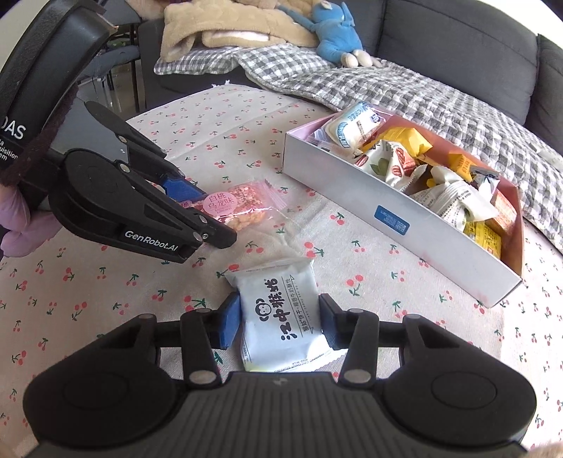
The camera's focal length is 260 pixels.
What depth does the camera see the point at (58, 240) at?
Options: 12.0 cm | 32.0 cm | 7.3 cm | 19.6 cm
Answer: 19.6 cm
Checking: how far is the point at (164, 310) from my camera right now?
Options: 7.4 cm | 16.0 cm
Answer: 16.0 cm
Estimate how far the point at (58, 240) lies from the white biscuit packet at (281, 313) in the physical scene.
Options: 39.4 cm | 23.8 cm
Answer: 23.8 cm
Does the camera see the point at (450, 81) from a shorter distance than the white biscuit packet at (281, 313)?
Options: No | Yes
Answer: No
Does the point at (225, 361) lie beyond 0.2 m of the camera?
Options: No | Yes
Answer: No
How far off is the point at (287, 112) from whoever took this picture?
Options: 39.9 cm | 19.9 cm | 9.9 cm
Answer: 39.9 cm
